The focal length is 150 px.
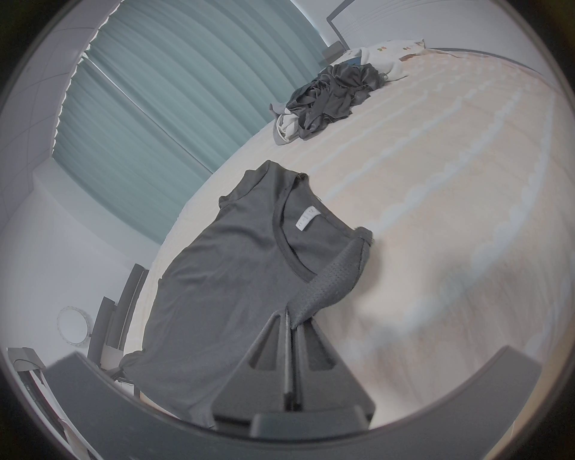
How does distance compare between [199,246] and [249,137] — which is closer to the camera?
[199,246]

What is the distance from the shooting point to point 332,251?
14.0 cm

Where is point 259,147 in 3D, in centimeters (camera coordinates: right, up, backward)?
(-12.1, 36.3, -63.1)

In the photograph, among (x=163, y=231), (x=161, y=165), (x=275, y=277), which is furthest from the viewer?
(x=163, y=231)

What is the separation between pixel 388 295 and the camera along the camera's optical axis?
0.300ft

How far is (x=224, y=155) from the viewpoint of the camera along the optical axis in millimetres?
1465

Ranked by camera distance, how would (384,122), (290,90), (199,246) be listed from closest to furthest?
1. (384,122)
2. (199,246)
3. (290,90)

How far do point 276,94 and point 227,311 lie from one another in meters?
1.675

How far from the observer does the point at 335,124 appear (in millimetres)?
301

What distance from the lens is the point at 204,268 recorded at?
28.0 centimetres

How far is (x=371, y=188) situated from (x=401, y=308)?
119 mm

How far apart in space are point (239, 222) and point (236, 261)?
0.280 feet

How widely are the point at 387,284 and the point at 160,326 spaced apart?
0.462 metres

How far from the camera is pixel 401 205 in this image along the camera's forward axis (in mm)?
120

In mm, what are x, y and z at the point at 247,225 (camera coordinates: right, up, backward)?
(-67, 8, -256)

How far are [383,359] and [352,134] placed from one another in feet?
1.004

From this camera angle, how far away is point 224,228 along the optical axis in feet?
1.021

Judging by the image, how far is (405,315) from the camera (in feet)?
0.253

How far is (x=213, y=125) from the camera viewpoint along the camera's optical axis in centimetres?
124.0

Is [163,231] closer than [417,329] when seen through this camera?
No

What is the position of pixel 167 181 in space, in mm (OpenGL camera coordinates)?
(-1428, 584, -1520)

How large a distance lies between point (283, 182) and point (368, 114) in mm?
228

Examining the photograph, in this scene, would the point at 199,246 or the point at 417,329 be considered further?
the point at 199,246
